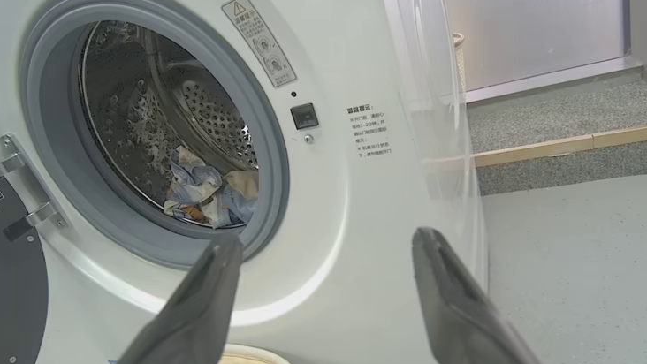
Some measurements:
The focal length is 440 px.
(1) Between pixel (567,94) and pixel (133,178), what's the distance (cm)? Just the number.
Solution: 111.3
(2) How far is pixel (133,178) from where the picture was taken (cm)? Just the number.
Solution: 63.2
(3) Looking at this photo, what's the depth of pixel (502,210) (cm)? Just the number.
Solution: 102.3
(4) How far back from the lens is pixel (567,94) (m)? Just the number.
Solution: 1.177
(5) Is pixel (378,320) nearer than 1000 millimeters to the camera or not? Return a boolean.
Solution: True
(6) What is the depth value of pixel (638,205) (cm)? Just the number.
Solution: 88.3
